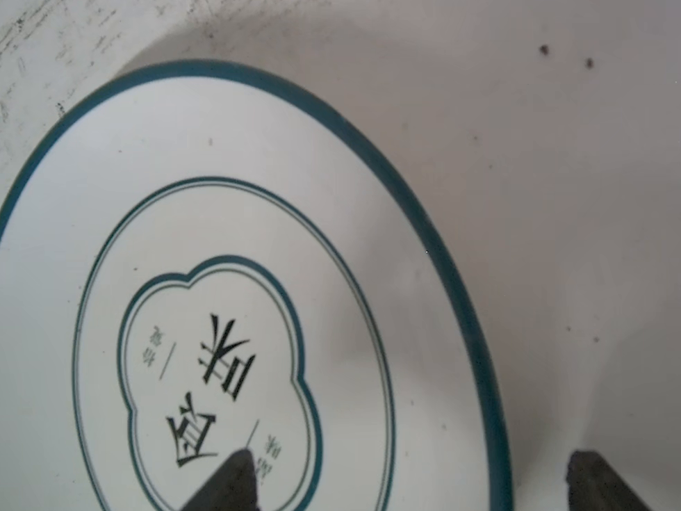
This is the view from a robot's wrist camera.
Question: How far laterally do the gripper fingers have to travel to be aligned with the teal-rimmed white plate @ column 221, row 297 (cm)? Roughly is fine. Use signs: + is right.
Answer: -5

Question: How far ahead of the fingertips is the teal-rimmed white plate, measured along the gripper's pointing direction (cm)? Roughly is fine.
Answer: 5

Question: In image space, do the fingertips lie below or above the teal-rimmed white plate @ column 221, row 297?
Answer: below

